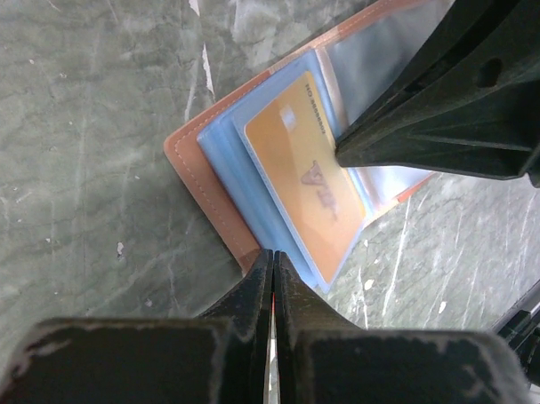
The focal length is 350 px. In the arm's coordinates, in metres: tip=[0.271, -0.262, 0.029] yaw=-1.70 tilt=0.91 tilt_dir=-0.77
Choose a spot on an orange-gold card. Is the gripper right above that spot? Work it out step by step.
Orange-gold card: at (289, 135)
Spot straight below the gripper: (255, 249)
Gap right in the picture ≈ 0.007 m
Gap up in the picture ≈ 0.051 m
Picture right, in the arm's axes = (cos(yaw), sin(yaw)) = (cos(-1.70), sin(-1.70)) = (-0.129, -0.992)
Picture up, in the arm's axes = (-sin(yaw), cos(yaw)) = (0.992, -0.129)
Move = gap right · picture right + gap up · picture up = 0.007 · (-0.129, -0.992) + 0.051 · (0.992, -0.129) = (0.050, -0.014) m
Goal = tip + move = (0.271, -0.262) + (0.050, -0.014) = (0.321, -0.276) m
Distance to move = √(0.050² + (-0.014)²) = 0.052 m
Lined up (within 0.02 m)? 0.052 ≥ 0.02, so no
